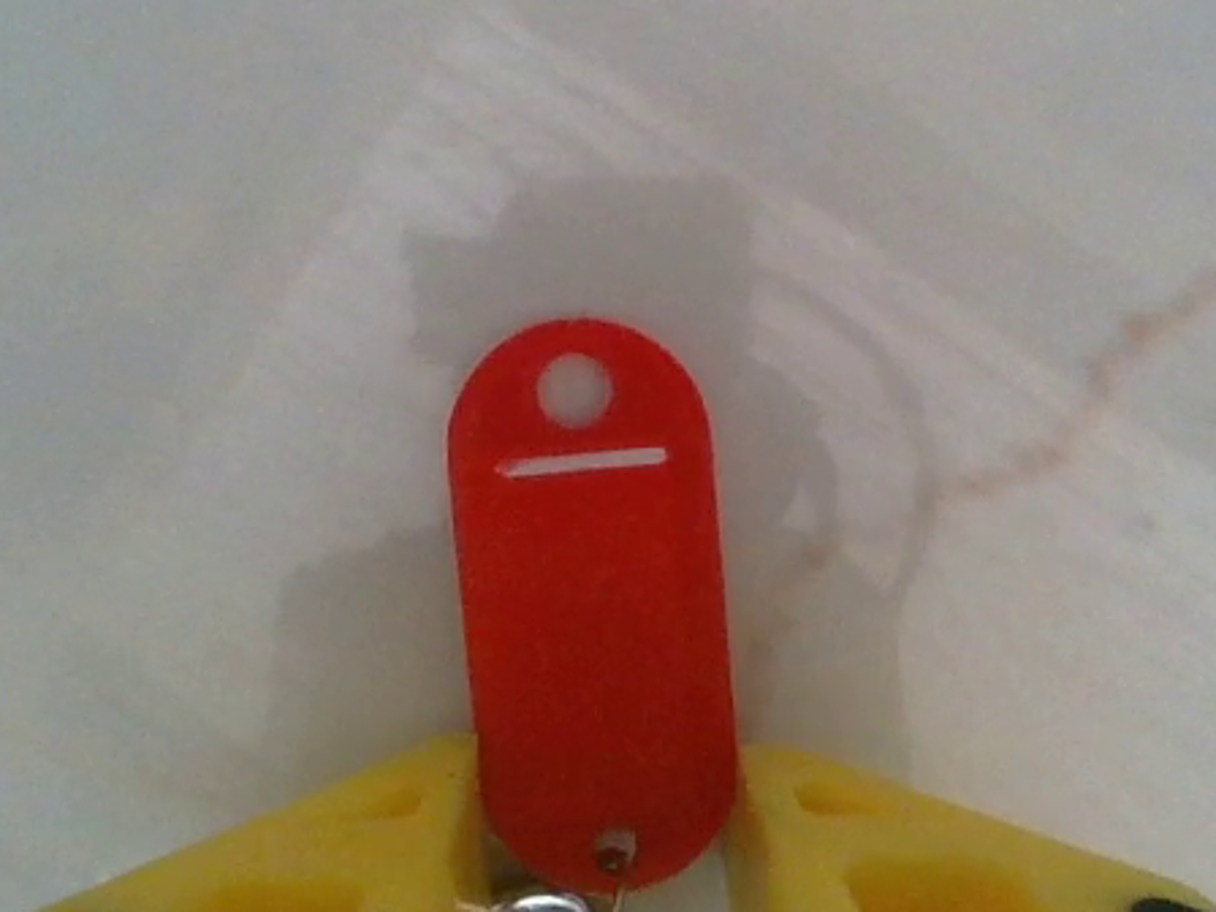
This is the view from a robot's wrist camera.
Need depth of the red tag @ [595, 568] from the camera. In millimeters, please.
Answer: 83 mm.
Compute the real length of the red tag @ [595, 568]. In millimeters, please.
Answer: 46 mm.
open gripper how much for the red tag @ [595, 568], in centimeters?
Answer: 2.1 cm.
